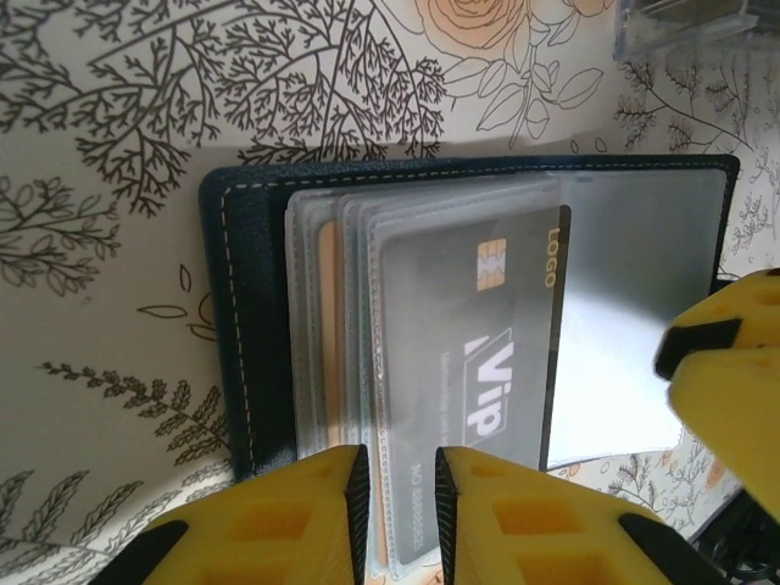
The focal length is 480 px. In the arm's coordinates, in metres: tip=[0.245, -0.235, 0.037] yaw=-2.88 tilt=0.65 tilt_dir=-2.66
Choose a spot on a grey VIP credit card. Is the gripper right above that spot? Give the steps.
Grey VIP credit card: pixel (475, 329)
Where the gripper would land: (372, 440)
Offset right in the image ≈ 0.028 m
Offset up in the image ≈ 0.019 m
Image right, in the arm's axes = (cos(yaw), sin(yaw)) = (cos(-2.88), sin(-2.88)) = (-0.966, -0.259)
Image up, in the arm's axes = (-sin(yaw), cos(yaw)) = (0.259, -0.966)
Move = offset right * image right + offset up * image up = 0.028 * (-0.966, -0.259) + 0.019 * (0.259, -0.966) = (-0.022, -0.026) m
Target = tip + move = (0.245, -0.235) + (-0.022, -0.026) = (0.223, -0.261) m
Distance to move = sqrt((-0.022)^2 + (-0.026)^2) = 0.034 m
Lined up (within 0.02 m)? 0.034 >= 0.02, so no
